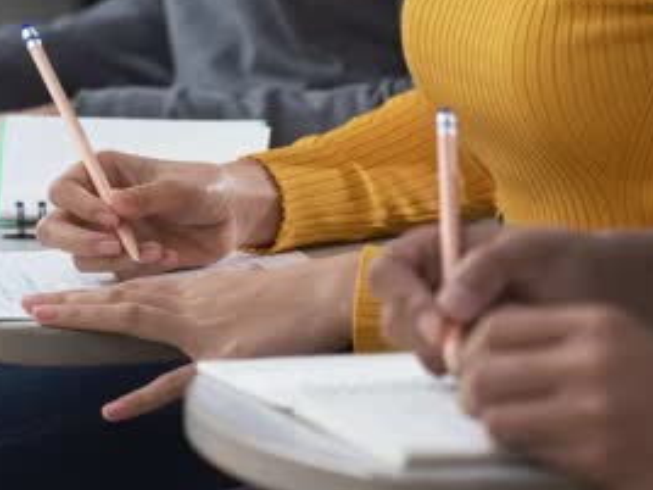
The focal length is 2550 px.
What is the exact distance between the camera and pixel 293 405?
3.95 ft

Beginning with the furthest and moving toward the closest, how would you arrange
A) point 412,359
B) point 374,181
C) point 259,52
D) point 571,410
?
point 259,52, point 374,181, point 412,359, point 571,410

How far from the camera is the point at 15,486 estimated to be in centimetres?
185

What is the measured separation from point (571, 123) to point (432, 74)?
0.18 m

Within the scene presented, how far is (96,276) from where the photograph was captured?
1.70 m

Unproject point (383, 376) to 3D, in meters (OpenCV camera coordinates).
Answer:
(0.03, 0.07, 1.27)

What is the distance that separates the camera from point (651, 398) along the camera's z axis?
108cm

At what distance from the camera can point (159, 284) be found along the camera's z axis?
5.26 feet

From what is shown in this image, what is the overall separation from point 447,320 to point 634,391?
147 mm

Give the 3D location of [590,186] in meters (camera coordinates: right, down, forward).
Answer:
(0.17, -0.04, 1.64)

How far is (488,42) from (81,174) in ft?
1.02

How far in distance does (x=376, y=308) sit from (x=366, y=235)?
1.12 feet

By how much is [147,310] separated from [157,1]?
1.04 m

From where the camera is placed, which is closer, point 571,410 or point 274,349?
point 571,410

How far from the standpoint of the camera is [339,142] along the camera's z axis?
1.92 metres

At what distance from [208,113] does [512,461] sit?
1.08 metres

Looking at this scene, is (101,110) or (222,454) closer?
(222,454)

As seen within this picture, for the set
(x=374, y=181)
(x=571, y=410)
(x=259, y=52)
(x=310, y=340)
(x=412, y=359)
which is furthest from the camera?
(x=259, y=52)

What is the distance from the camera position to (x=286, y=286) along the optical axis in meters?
1.58

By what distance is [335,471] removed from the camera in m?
1.12

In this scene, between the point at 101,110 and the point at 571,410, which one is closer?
the point at 571,410

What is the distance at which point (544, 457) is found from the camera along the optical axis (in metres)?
1.11

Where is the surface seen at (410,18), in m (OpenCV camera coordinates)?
(0.06, -0.16, 1.77)
